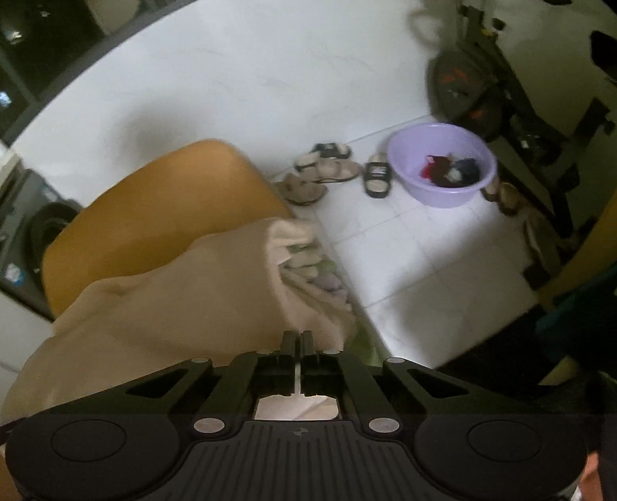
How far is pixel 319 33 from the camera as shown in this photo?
0.970 metres

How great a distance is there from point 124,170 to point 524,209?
1726mm

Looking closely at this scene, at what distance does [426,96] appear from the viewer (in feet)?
4.352

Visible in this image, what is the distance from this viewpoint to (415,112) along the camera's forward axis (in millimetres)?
1391

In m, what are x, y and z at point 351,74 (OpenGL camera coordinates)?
(0.195, 0.779, -1.151)

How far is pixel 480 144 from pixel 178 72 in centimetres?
123.1

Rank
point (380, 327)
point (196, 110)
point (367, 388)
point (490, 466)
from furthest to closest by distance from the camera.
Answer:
point (196, 110), point (380, 327), point (367, 388), point (490, 466)

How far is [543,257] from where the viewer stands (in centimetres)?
81.7

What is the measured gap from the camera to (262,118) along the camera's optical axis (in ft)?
3.976

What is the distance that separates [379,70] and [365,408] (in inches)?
56.31

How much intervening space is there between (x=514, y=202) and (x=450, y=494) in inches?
49.60

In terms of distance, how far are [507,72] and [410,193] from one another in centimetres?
65.3

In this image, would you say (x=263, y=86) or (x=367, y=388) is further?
(x=263, y=86)

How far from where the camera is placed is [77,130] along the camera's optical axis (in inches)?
36.12

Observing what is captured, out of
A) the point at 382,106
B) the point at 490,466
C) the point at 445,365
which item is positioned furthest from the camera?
the point at 382,106

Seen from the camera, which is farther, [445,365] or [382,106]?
[382,106]

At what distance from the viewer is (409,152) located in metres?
1.184

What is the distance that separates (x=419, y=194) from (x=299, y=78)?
0.682m

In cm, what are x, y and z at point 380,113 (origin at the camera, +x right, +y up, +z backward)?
(36.0, 68.3, -134.8)

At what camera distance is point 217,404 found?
64 millimetres

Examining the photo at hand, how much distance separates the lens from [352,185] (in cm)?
128.4

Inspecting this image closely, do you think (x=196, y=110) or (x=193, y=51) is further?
(x=196, y=110)

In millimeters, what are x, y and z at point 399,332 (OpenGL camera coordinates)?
(294, -259, -913)
